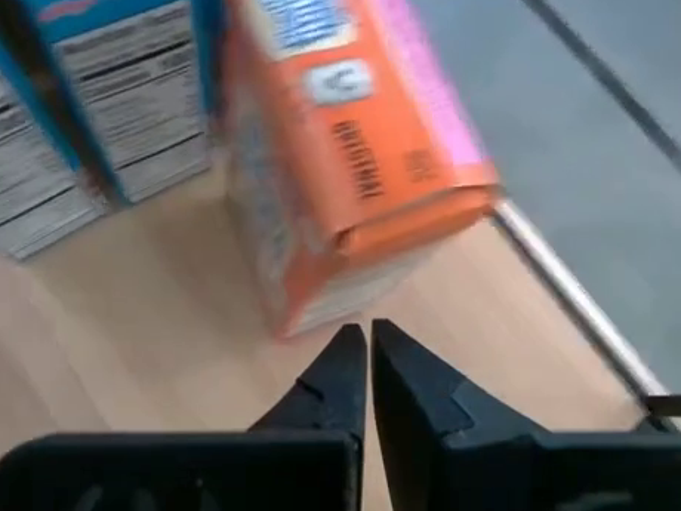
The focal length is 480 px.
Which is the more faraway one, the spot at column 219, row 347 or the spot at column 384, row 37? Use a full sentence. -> For the spot at column 219, row 347 versus the spot at column 384, row 37, the deeper object is the spot at column 219, row 347.
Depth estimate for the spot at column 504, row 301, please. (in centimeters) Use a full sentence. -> By my estimate, the spot at column 504, row 301 is 23.7 cm from the camera.
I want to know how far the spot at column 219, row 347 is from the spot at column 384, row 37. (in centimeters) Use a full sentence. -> Between the spot at column 219, row 347 and the spot at column 384, row 37, the distance is 13.9 cm.
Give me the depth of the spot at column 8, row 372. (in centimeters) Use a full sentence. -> Measured from the camera, the spot at column 8, row 372 is 22.1 cm away.
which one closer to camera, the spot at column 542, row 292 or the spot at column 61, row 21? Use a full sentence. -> Of the spot at column 61, row 21 and the spot at column 542, row 292, the one nearer the lens is the spot at column 61, row 21.
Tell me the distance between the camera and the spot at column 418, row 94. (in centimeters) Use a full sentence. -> The scene depth at the spot at column 418, row 94 is 11.0 cm.
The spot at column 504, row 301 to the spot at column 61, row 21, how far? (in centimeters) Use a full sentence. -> The distance from the spot at column 504, row 301 to the spot at column 61, row 21 is 20.8 cm.
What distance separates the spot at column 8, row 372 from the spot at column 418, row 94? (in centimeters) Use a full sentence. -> The direct distance between the spot at column 8, row 372 and the spot at column 418, row 94 works out to 22.7 cm.
